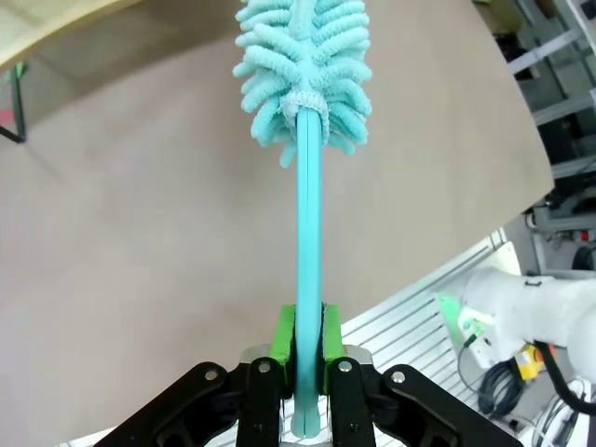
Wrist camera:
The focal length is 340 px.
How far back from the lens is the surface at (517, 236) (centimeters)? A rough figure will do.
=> Looks like 163 cm.
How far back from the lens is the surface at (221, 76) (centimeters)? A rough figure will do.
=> Looks like 40 cm.
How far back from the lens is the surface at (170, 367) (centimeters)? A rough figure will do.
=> Looks like 37 cm.
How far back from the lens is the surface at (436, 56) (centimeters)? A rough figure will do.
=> Looks like 48 cm.
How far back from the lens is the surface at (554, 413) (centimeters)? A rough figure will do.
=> Looks like 58 cm.
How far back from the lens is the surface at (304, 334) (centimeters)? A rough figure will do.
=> Looks like 12 cm.
